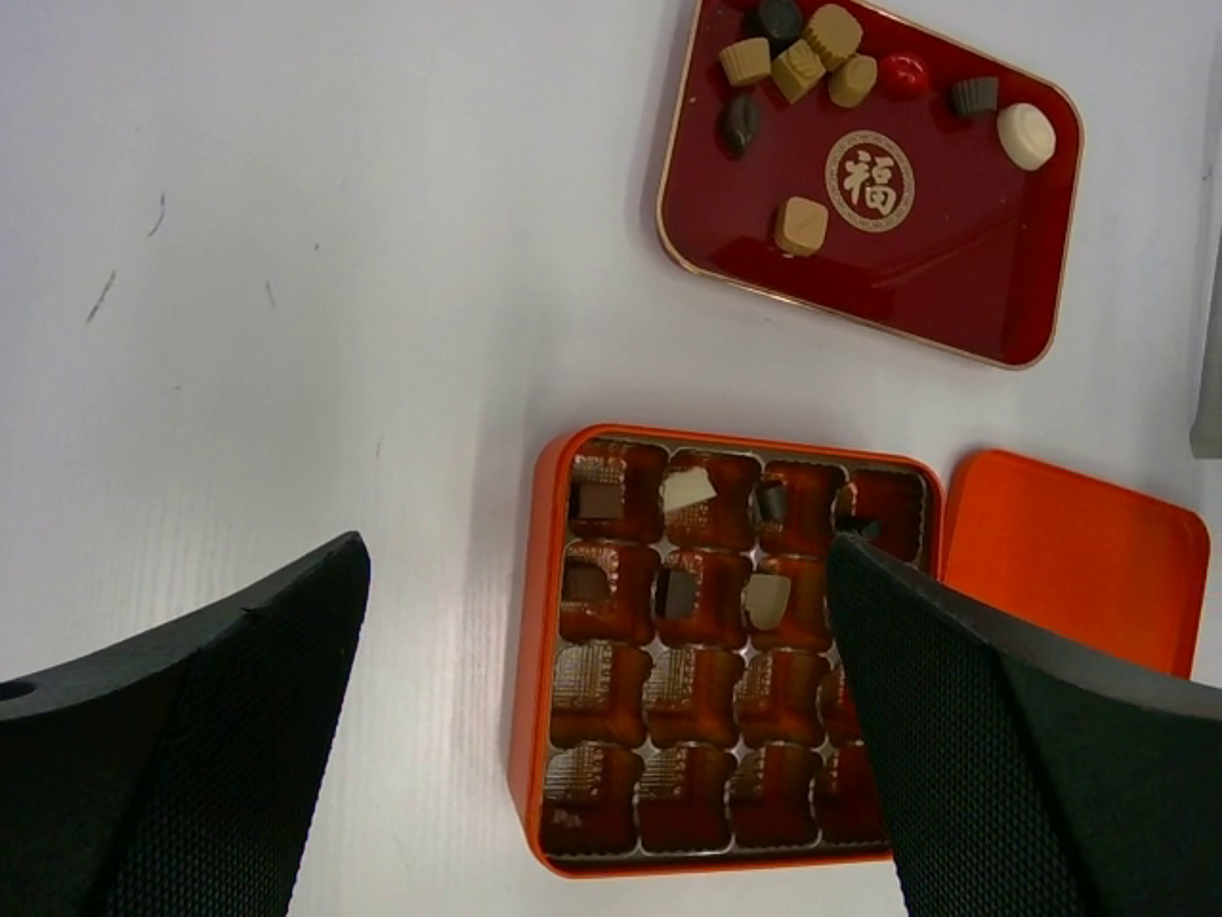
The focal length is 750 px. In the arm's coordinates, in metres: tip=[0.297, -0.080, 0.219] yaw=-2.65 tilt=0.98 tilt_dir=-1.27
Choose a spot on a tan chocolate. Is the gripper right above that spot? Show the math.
Tan chocolate: pixel (745, 62)
Where the gripper would land: (482, 534)
Offset right in the image ≈ 0.126 m
Offset up in the image ≈ 0.235 m
Image right, in the arm's axes = (cos(yaw), sin(yaw)) = (cos(-2.65), sin(-2.65)) = (-0.882, -0.472)
Image up, in the arm's axes = (-sin(yaw), cos(yaw)) = (0.472, -0.882)
Move = offset right × image right + offset up × image up = 0.126 × (-0.882, -0.472) + 0.235 × (0.472, -0.882) = (0.000, -0.267) m
Goal = tip + move = (0.297, -0.080) + (0.000, -0.267) = (0.297, -0.347) m
Distance to move = √(0.000² + (-0.267)²) = 0.267 m
Lined up (within 0.02 m)? 0.267 ≥ 0.02, so no
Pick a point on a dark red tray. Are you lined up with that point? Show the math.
Dark red tray: pixel (961, 276)
Where the gripper would land: (482, 534)
Offset right in the image ≈ 0.263 m
Offset up in the image ≈ 0.142 m
Image right, in the arm's axes = (cos(yaw), sin(yaw)) = (cos(-2.65), sin(-2.65)) = (-0.882, -0.472)
Image up, in the arm's axes = (-sin(yaw), cos(yaw)) = (0.472, -0.882)
Move = offset right × image right + offset up × image up = 0.263 × (-0.882, -0.472) + 0.142 × (0.472, -0.882) = (-0.165, -0.249) m
Goal = tip + move = (0.297, -0.080) + (-0.165, -0.249) = (0.132, -0.329) m
Distance to move = √((-0.165)² + (-0.249)²) = 0.299 m
Lined up (within 0.02 m)? 0.299 ≥ 0.02, so no
